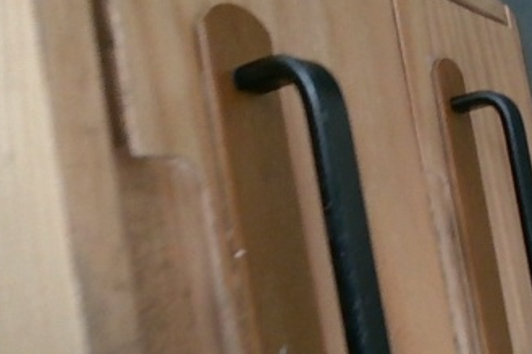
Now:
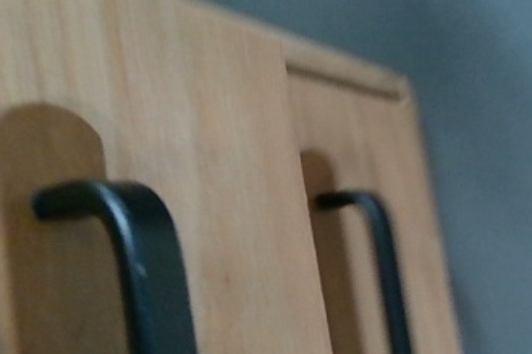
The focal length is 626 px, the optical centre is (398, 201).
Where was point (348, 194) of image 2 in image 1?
[481, 96]
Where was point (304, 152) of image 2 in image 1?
[438, 60]
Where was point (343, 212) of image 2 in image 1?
[472, 114]
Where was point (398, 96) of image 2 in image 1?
[504, 21]
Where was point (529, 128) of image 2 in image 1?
out of view
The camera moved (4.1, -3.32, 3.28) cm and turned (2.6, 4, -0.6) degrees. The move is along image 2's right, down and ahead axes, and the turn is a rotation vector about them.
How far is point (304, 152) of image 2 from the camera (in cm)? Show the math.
In image 1: (438, 60)
Lens distortion: small
Without the rotation = (438, 60) rotated by (-2.6, -4, 0.6) degrees = (395, 90)
Parallax in x = 395 - 304 = 91 px
Pixels from centre = 395 - 398 = -3 px
Depth = (focal length × move right - pixels from centre × move ahead) / parallax = (626 × 4.1 - (-3) × 3.28) / 91 = (2566.6 - (-9.84)) / 91 = 2576.44 / 91 = 28.3 cm
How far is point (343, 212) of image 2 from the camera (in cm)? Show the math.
In image 1: (472, 114)
Lens distortion: small
Without the rotation = (472, 114) rotated by (-2.6, -4, 0.6) degrees = (428, 144)
Parallax in x = 428 - 343 = 85 px
Pixels from centre = 428 - 398 = 30 px
Depth = (focal length × move right - pixels from centre × move ahead) / parallax = (626 × 4.1 - 30 × 3.28) / 85 = (2566.6 - 98.4) / 85 = 2468.2 / 85 = 29.0 cm
